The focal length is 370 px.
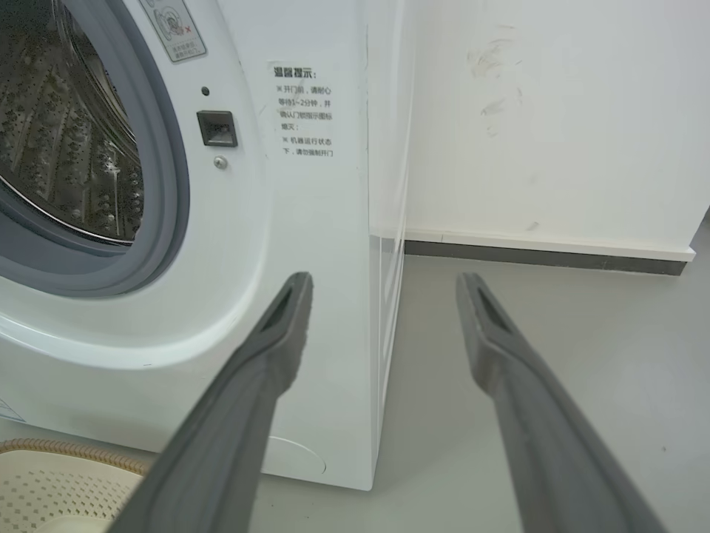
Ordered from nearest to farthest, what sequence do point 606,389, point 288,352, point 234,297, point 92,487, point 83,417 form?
1. point 288,352
2. point 234,297
3. point 92,487
4. point 83,417
5. point 606,389

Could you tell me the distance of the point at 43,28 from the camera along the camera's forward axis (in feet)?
1.83

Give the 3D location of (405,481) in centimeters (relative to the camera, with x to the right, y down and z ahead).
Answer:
(7.2, 30.6, 51.4)

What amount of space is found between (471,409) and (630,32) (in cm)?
72.1

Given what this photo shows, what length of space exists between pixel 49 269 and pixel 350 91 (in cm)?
36.6

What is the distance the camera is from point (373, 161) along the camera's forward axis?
22.7cm

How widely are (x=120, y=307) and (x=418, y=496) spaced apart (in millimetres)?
440

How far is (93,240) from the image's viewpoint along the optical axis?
0.44 meters

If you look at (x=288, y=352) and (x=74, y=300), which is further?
(x=74, y=300)

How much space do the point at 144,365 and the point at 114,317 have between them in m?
0.06

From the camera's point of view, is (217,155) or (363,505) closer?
(217,155)

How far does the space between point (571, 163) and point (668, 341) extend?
1.362 feet

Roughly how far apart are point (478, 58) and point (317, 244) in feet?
2.08

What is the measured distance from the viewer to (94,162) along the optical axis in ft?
2.07

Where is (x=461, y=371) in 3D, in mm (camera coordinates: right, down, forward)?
(196, 194, 663)

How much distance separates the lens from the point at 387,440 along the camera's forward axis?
56.6 cm

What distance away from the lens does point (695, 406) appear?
57.2cm

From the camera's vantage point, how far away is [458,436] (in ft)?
1.85

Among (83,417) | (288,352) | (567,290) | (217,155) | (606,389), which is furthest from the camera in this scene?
(567,290)

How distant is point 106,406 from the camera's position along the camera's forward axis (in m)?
0.47

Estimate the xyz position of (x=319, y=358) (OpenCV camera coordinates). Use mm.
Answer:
(-31, 82, 328)

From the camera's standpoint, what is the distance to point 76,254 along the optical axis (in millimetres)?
406

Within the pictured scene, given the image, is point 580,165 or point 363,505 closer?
point 363,505
